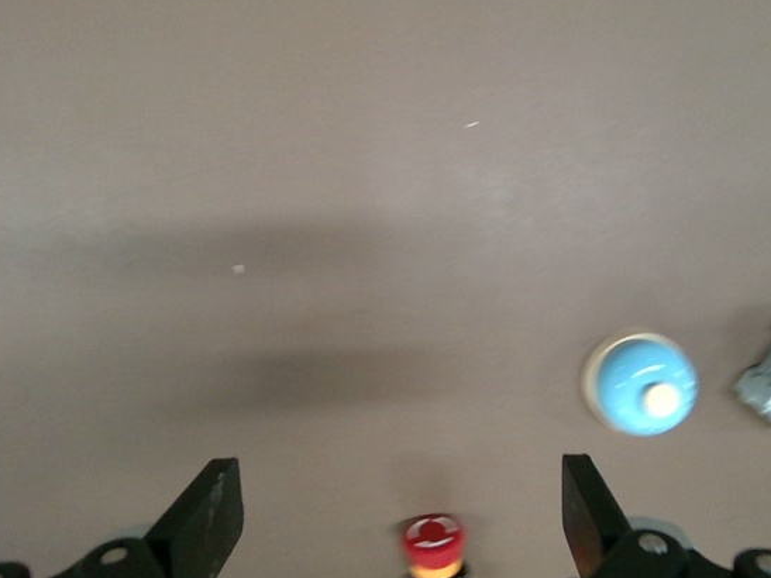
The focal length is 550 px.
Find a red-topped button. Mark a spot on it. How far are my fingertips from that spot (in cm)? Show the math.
Where the fingertips would meet: at (401, 465), depth: about 16.4 cm
Red-topped button: at (436, 536), depth: about 33.4 cm
Forward = object depth - fingertip depth = 33.4 - 16.4 = 17.0 cm
Right of the fingertips: about 1.0 cm
Down from the fingertips: about 10.6 cm
Total distance = sqrt(forward^2 + right^2 + down^2) = sqrt(17.0^2 + 1.0^2 + 10.6^2) = 20.1 cm
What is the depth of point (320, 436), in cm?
34.5
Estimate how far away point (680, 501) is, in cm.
36.2
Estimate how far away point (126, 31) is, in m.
0.32
